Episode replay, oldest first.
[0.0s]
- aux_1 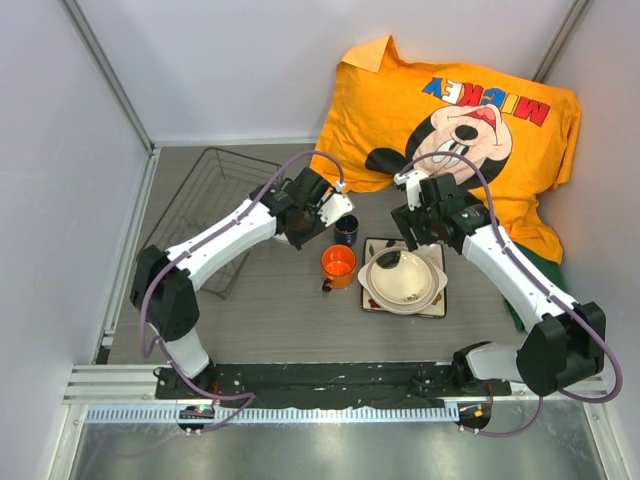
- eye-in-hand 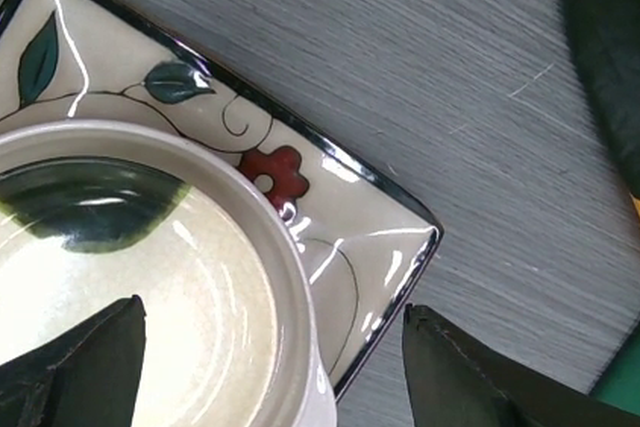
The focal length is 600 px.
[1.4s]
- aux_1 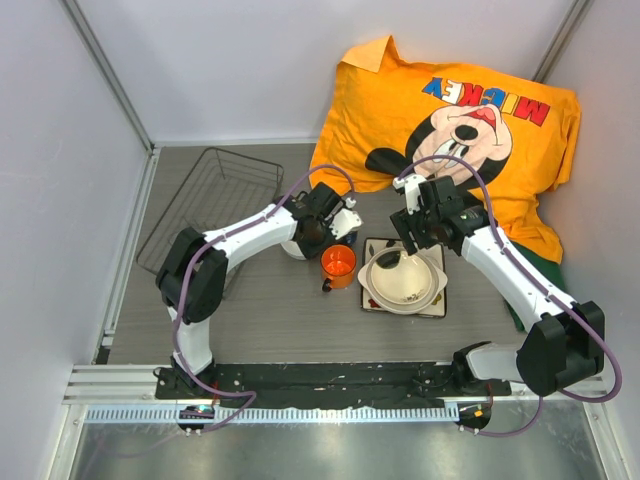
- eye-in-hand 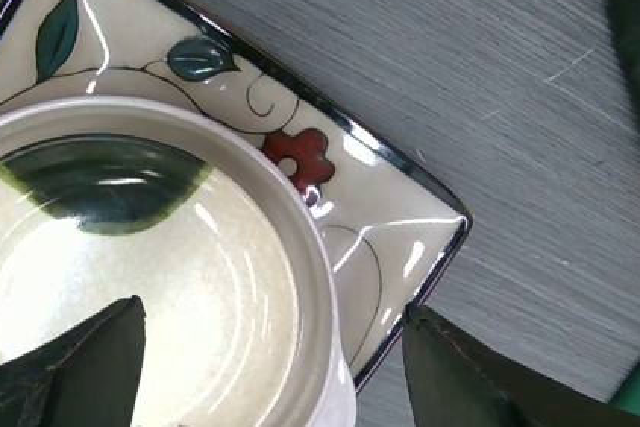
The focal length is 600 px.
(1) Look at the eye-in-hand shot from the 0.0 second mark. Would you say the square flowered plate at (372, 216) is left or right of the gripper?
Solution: Right.
